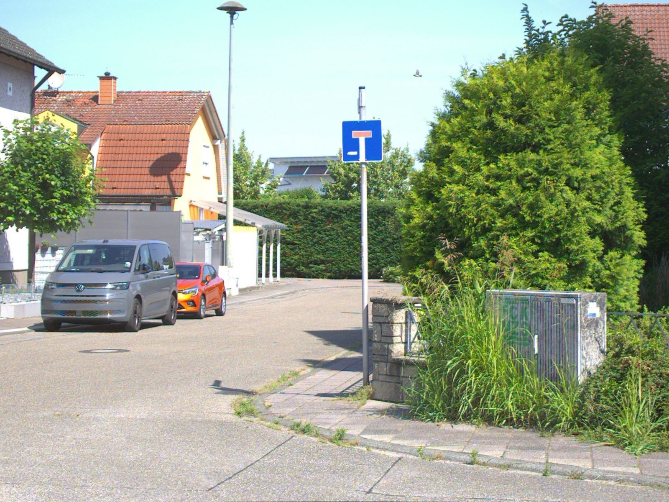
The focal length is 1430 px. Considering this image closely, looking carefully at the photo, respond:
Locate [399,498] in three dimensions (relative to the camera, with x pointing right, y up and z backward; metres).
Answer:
(0.40, -1.51, -8.81)

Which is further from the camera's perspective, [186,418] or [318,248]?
[318,248]

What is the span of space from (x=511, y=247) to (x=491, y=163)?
1.11 metres

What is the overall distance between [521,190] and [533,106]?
1.12 meters

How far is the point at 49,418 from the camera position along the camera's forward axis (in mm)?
13053

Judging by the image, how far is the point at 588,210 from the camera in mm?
16849

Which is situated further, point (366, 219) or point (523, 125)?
point (366, 219)

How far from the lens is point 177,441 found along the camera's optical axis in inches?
450

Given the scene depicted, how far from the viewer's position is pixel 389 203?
75.5m

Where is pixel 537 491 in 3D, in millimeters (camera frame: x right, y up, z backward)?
(1283, -1510, -9056)

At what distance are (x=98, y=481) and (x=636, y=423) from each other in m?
4.08

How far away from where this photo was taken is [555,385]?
11623 mm

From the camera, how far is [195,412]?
1356cm

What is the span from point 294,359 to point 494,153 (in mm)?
5442

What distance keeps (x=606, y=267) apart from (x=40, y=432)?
7.87 metres

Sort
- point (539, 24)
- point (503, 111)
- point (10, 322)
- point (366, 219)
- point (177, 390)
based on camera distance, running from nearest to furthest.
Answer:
point (177, 390) < point (503, 111) < point (539, 24) < point (10, 322) < point (366, 219)

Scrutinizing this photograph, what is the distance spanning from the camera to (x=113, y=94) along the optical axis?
2459 inches

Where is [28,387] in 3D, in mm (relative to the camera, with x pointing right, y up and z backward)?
(-3383, -1499, -15849)

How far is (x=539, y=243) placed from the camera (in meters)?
17.0

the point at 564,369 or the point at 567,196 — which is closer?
the point at 564,369

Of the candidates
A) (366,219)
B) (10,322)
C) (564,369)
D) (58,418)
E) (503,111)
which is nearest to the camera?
(564,369)

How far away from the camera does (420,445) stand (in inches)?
437

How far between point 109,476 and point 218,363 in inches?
425
